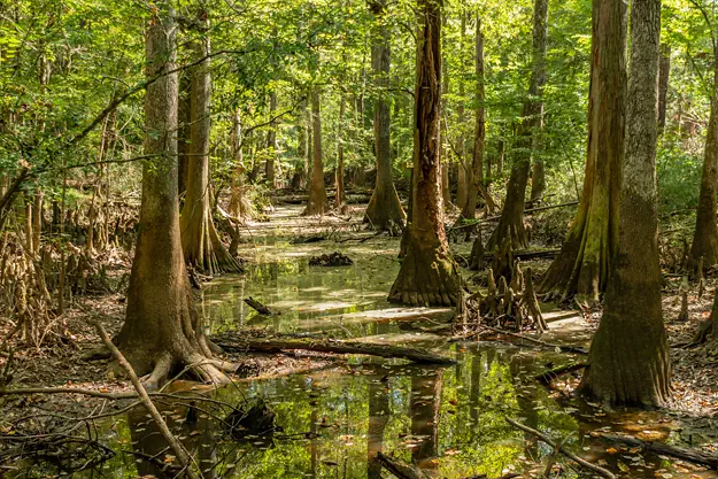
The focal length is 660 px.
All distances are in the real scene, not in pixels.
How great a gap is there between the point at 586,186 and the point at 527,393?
613cm

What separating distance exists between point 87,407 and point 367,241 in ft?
47.8

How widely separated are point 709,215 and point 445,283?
15.7 ft

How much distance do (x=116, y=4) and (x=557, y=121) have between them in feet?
41.6

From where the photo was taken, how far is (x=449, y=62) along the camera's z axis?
26.8 meters

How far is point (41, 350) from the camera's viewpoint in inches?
311

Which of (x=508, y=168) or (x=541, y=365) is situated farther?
(x=508, y=168)

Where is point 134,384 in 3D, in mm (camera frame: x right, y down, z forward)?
(-1657, 1071, 4861)

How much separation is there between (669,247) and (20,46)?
39.5ft

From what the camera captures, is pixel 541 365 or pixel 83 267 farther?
pixel 83 267

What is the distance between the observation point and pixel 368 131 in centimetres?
3946

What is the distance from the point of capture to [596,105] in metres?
12.2

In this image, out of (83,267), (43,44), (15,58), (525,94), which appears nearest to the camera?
(43,44)

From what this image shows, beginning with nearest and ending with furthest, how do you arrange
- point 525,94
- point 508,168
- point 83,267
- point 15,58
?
point 15,58
point 83,267
point 525,94
point 508,168

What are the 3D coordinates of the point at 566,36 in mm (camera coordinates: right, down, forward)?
(6736, -6589, 21643)

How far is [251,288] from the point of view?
546 inches

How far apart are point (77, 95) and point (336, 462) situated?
6.16 m

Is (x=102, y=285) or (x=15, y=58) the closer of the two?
(x=15, y=58)

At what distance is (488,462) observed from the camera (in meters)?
5.46

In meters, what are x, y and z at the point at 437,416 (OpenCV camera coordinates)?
(0.77, 1.75, 6.57)

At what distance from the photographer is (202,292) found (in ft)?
43.6

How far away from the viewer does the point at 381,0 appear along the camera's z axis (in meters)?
14.3

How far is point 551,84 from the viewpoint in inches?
799
